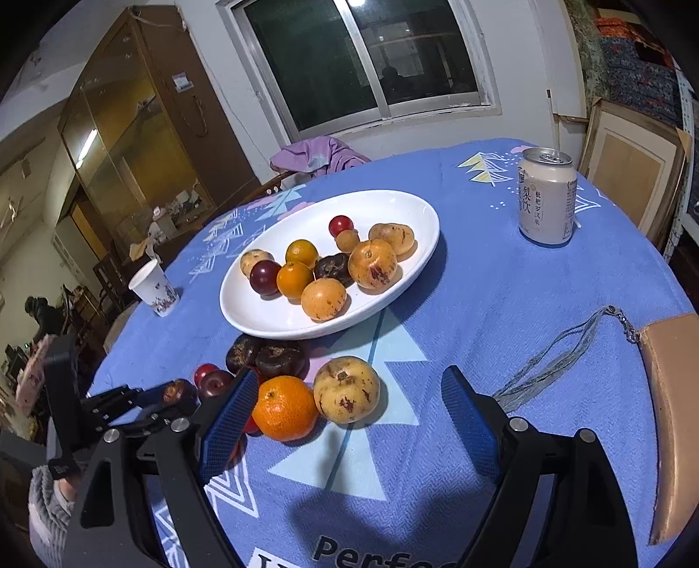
Now determine: the white dish near column 271, row 319 or the can near column 546, row 201, which is farther from the camera?
The white dish

Depth of the point at column 227, row 142 from the viewer?
Approx. 1.174m

What's the as-the-crow-flies distance from the point at column 237, row 494 to the point at column 275, row 111?
Approx. 1.621m

Taking the point at column 403, row 306 as the reference, how far behind it is the point at column 275, row 111 in depth?
Approx. 0.964m

